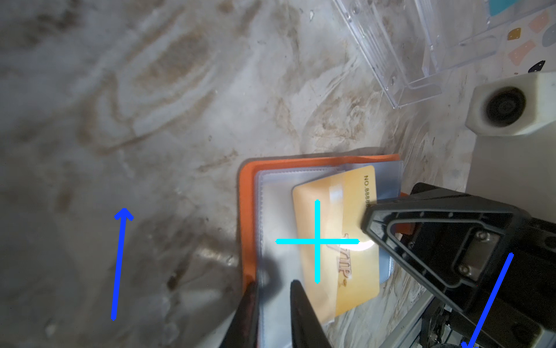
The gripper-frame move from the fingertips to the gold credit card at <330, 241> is 3.4 cm to the right, 0.9 cm up and 2.6 cm forward.
